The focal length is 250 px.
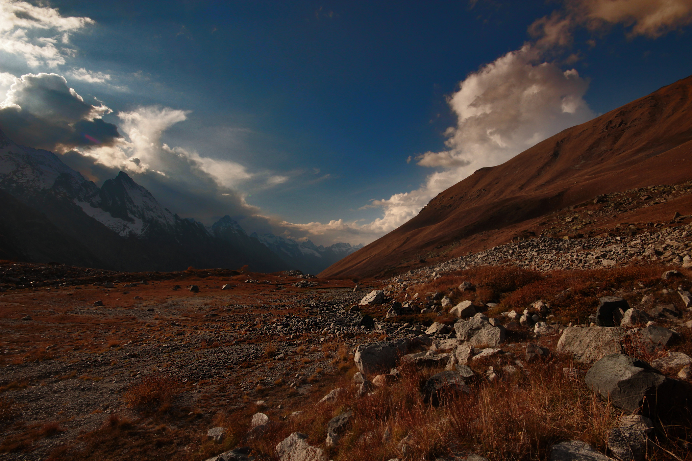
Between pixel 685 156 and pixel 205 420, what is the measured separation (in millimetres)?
88456

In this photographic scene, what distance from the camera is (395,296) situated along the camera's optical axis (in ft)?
84.4

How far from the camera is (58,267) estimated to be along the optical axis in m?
47.3

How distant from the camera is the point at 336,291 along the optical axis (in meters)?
44.8

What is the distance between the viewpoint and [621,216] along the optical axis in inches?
1273

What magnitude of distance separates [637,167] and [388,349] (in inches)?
3539

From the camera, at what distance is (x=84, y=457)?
22.4 ft

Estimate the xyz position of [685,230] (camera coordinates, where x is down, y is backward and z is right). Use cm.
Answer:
(2, -1670, 2279)

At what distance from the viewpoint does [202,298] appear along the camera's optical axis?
119 ft

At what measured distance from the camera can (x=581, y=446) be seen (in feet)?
11.9

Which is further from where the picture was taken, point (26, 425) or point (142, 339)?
point (142, 339)

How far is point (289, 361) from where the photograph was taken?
13391 millimetres

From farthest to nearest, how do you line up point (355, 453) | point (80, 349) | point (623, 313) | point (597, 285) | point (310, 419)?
1. point (80, 349)
2. point (597, 285)
3. point (623, 313)
4. point (310, 419)
5. point (355, 453)

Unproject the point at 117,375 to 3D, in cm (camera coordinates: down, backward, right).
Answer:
(693, -1188, -1089)

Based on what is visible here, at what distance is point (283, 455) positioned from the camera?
6.07 meters

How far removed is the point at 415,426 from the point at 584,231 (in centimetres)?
3949

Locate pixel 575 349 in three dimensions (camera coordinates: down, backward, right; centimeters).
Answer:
(333, -699, 644)

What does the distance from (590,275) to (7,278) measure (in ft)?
218

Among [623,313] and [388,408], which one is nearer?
[388,408]

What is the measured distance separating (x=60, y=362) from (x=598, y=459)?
838 inches

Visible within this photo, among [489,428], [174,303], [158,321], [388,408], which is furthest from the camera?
[174,303]

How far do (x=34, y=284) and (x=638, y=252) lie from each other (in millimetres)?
67787
